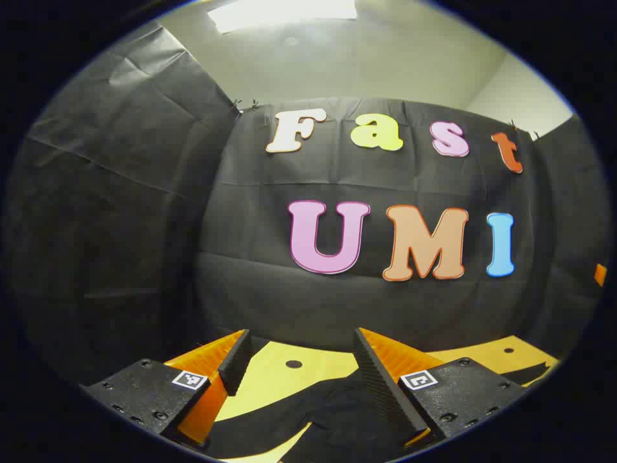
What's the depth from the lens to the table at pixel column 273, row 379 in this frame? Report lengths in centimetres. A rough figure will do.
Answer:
~40 cm.
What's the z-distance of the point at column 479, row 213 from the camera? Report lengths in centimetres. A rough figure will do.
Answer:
~61 cm.
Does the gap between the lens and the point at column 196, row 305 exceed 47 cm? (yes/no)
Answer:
Yes.
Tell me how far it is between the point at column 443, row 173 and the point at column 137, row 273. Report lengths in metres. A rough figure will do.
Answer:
~1.20 m.
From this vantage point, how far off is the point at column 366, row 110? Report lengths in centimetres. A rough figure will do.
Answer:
~84 cm.
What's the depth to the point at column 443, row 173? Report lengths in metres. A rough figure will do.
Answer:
~0.68 m.
